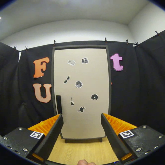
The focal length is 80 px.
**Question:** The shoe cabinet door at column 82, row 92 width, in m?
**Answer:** 0.350 m.

